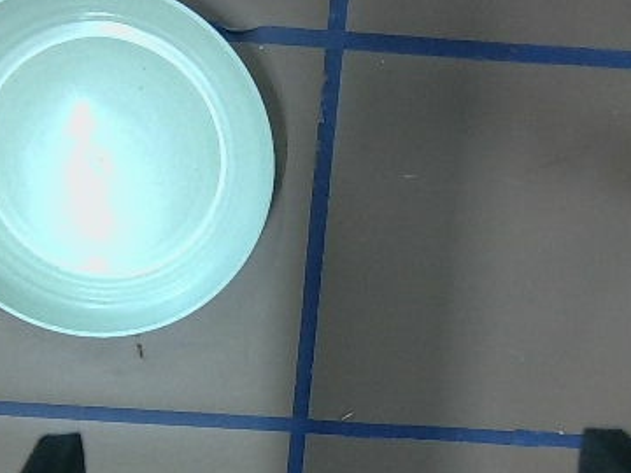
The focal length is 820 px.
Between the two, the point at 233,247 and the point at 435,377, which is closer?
the point at 233,247

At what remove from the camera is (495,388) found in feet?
1.691

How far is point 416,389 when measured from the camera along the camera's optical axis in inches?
20.17

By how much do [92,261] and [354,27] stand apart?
200 mm

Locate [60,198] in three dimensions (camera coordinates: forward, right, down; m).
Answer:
(0.461, -0.145, -0.021)

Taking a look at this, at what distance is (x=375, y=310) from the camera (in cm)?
49.8

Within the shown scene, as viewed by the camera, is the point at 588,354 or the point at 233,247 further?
the point at 588,354

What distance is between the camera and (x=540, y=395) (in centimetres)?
51.8

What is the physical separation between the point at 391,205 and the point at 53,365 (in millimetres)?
227

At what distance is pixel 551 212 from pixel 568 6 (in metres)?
0.117

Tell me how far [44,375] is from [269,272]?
15.3 centimetres

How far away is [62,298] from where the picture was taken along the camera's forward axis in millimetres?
466

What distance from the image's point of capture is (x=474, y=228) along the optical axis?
19.22 inches

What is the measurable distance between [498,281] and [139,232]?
0.215 meters

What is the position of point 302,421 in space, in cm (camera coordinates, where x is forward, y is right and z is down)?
(51.3, -0.8, 11.6)

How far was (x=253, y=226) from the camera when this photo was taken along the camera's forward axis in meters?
0.459

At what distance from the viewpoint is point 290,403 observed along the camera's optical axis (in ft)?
1.672

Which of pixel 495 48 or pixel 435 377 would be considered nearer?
pixel 495 48

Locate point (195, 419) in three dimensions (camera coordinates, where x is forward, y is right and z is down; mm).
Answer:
(509, -75, 115)

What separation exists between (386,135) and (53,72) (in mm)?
189

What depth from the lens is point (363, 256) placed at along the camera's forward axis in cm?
48.9
